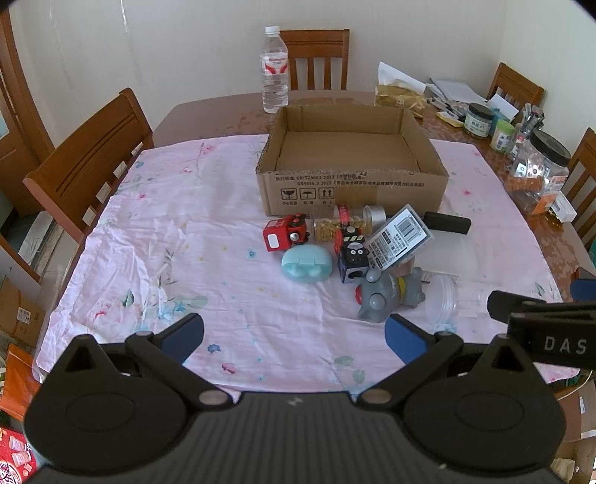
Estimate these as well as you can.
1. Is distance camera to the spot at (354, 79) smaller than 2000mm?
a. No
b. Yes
b. Yes
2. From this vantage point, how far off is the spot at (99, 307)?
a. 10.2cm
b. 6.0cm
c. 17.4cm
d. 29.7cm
d. 29.7cm
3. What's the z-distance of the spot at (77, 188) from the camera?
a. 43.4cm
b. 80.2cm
a. 43.4cm
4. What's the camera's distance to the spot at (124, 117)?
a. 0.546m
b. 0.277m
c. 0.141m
a. 0.546m
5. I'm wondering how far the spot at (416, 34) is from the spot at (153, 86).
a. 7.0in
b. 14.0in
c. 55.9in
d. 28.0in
c. 55.9in
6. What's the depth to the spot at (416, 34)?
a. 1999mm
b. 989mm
b. 989mm
